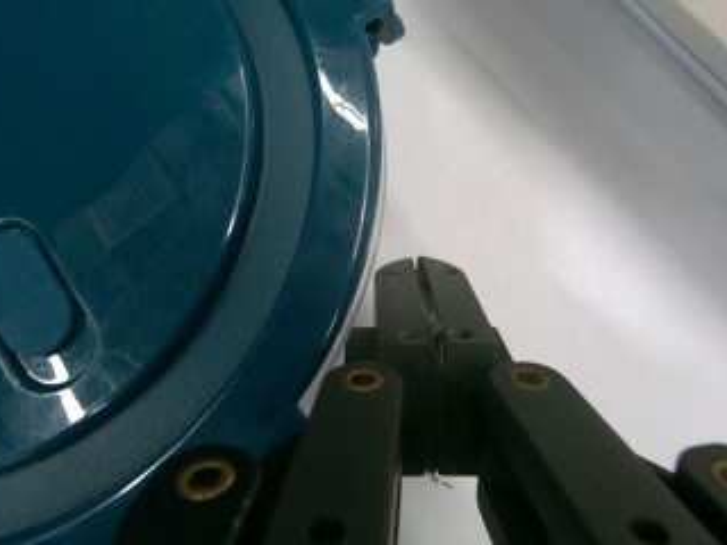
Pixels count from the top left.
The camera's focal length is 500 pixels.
(1) Report the depth value at pixel (375,207). I need it in centimetres. Reply in plain English.
Solution: 8.6 cm or so.
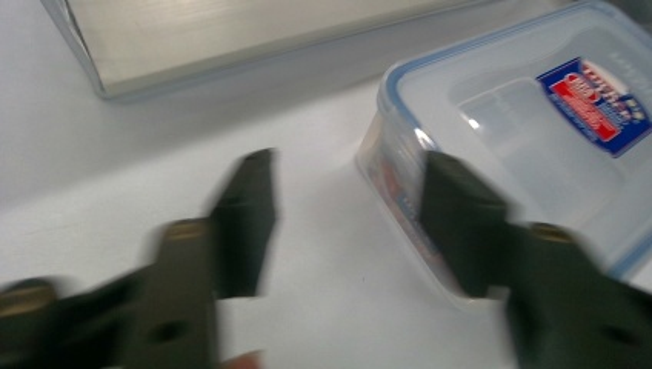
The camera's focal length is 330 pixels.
(2) Report the depth value at pixel (174,93). I need it in centimetres. Reply in plain English.
Solution: 20.3 cm or so.
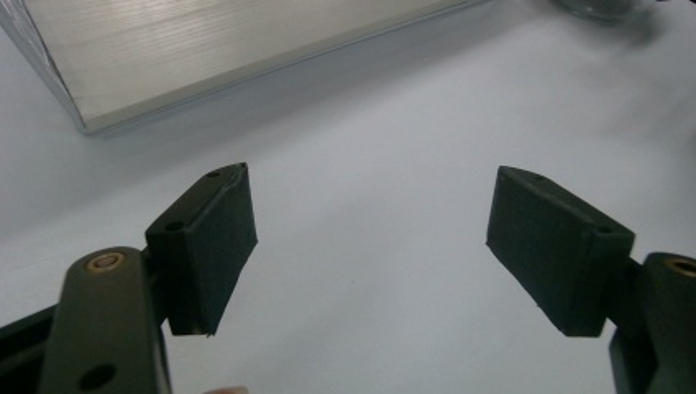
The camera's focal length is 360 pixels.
(3) Report the depth value at pixel (77,339). I need it in centimetres. Reply in plain English.
Solution: 5.4 cm or so.
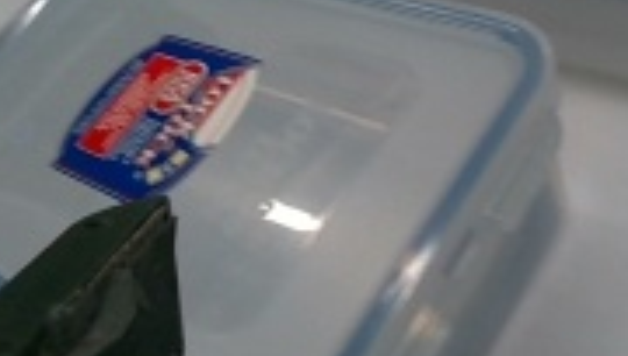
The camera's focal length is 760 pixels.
(4) Report the depth value at pixel (532,347). I need it in centimetres. Reply in plain English.
Solution: 20.3 cm or so.
